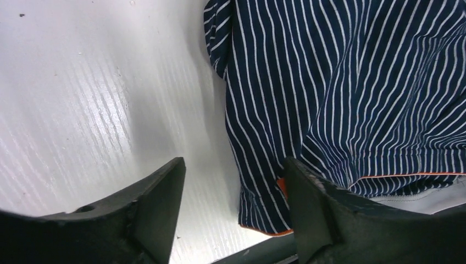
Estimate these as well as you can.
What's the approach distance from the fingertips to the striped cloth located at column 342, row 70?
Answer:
5.6 centimetres
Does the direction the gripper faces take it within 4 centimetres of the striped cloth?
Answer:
No
